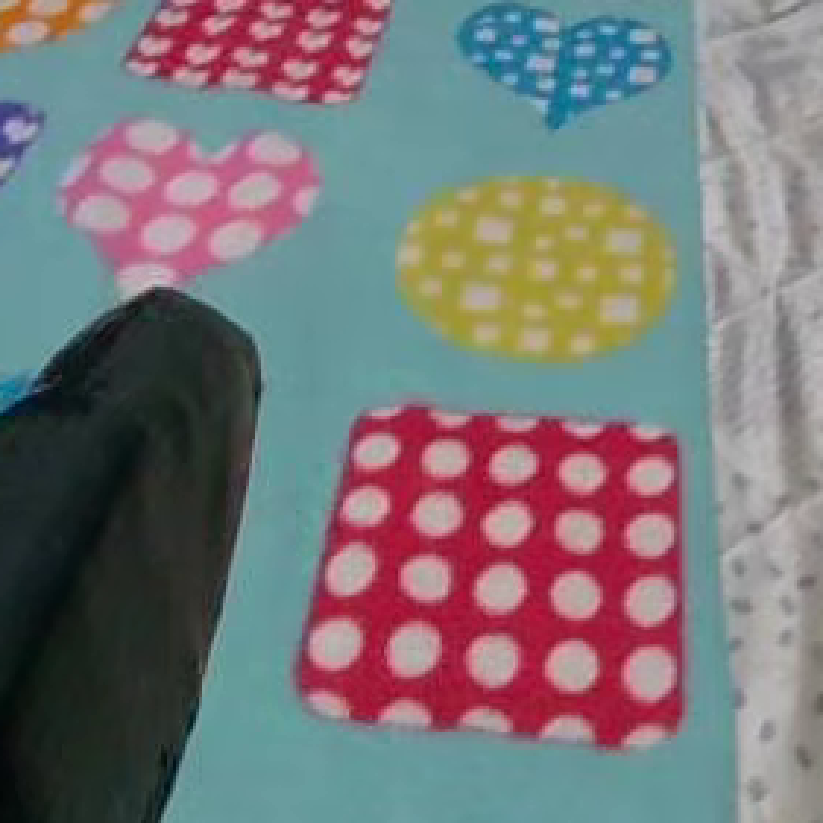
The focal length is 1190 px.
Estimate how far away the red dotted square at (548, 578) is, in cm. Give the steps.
True span ≈ 13.3 cm
Opposite edges: (322, 555), (681, 592)
Span in pixels = √((681 − 322)² + (592 − 555)²) = 361 px
Depth = focal length × true span / span in pixels = 1190 × 13.3 / 361 = 43.8 cm
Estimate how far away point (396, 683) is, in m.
0.405
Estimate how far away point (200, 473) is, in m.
0.085
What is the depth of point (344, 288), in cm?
54.8
